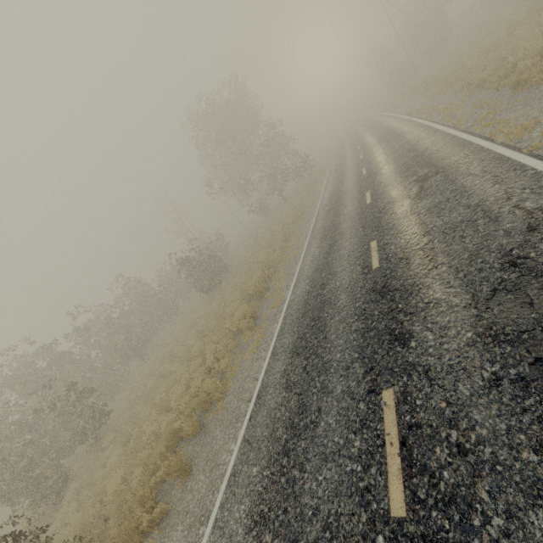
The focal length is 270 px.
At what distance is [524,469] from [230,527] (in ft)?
13.9

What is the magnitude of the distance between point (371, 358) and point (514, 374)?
1.99m

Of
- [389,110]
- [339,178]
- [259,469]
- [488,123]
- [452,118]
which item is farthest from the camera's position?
[389,110]

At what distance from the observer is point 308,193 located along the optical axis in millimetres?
26484

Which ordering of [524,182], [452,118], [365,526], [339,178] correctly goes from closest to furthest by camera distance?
1. [365,526]
2. [524,182]
3. [452,118]
4. [339,178]

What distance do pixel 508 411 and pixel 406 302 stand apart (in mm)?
2449

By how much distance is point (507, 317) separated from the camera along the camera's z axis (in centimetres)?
358

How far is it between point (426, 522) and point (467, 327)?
2427 millimetres

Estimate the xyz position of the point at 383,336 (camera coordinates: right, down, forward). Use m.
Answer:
(2.03, 1.17, 4.90)

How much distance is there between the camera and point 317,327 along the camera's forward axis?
6812mm

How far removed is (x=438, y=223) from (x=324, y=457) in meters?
5.49

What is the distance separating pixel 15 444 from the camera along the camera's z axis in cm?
1145

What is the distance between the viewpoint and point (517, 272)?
3.98 meters

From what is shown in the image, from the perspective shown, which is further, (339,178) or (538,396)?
(339,178)

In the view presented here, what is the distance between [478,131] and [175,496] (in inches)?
543

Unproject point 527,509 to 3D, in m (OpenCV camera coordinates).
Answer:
(2.14, 1.99, 2.27)

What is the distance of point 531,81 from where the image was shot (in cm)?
873

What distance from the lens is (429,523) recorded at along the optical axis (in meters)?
2.64

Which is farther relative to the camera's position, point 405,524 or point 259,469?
point 259,469

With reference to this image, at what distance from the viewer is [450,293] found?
4.54 metres

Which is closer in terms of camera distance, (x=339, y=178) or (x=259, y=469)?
(x=259, y=469)

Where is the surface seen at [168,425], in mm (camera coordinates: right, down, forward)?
(-3468, 5180, 9133)

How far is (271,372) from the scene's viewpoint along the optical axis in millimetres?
6957
